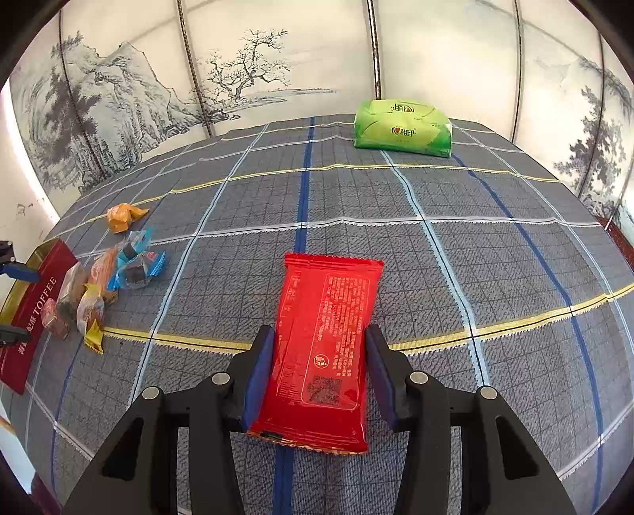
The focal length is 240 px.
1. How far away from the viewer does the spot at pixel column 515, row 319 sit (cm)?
11.6 cm.
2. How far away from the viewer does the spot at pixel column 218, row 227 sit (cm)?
21.6 cm.
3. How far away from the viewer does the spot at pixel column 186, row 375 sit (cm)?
12.0 cm.
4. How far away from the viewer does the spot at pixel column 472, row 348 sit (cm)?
11.2 cm.
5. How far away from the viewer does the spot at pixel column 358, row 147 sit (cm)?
30.8 cm.
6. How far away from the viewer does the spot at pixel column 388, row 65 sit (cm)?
44.7 cm.
